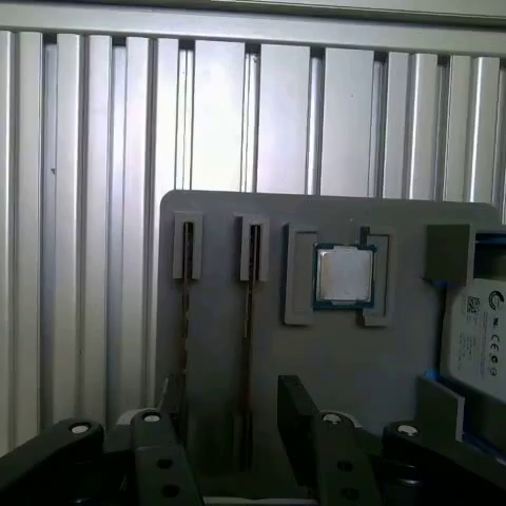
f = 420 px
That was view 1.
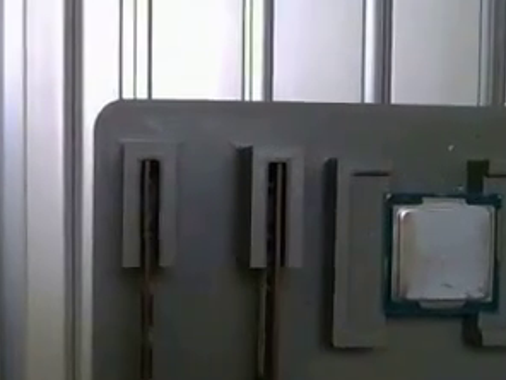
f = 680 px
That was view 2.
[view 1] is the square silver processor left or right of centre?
Right
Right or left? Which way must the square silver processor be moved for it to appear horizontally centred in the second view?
Left
